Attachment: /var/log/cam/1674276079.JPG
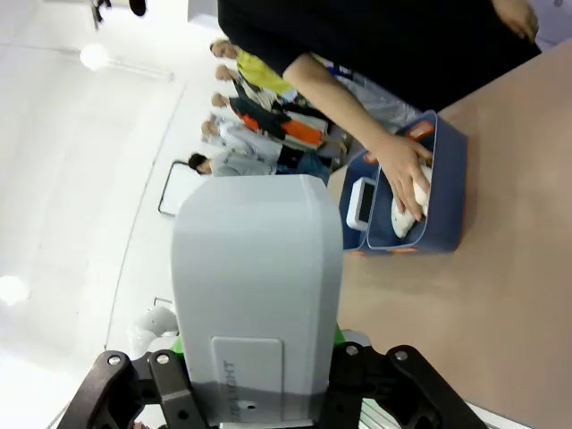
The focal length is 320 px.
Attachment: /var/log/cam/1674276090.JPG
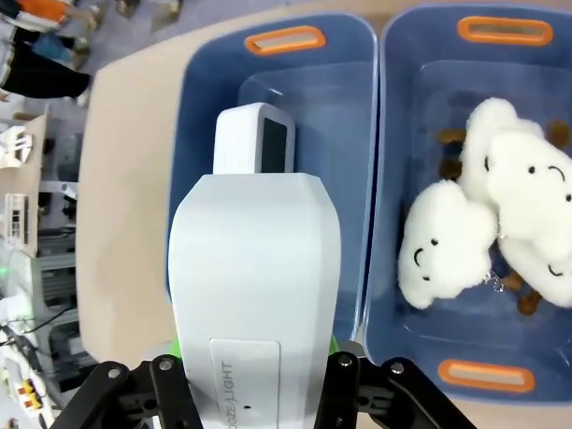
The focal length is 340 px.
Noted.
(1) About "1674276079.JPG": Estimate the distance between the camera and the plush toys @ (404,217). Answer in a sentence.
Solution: I'd estimate 0.6 meters.
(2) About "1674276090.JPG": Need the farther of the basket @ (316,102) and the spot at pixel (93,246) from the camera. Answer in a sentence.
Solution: I'd go with the spot at pixel (93,246).
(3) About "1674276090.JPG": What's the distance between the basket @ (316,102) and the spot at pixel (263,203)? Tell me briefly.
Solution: About 0.3 meters.
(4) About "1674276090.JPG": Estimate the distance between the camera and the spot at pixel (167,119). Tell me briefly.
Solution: Close to 0.5 meters.
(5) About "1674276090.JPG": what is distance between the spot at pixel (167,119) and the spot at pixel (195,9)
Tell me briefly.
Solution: Just about 1.5 meters.
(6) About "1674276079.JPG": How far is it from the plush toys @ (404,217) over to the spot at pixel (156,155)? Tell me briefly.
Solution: Approximately 5.1 meters.
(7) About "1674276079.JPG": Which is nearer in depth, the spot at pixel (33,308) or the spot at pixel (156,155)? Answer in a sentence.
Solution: The spot at pixel (33,308) is the nearer one.
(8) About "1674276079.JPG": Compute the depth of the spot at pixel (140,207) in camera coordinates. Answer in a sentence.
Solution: The camera is 4.8 meters from the spot at pixel (140,207).
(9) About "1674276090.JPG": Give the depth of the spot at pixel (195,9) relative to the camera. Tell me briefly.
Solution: 1.6 meters.
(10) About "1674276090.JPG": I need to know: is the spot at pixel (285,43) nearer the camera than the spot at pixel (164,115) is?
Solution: Yes.
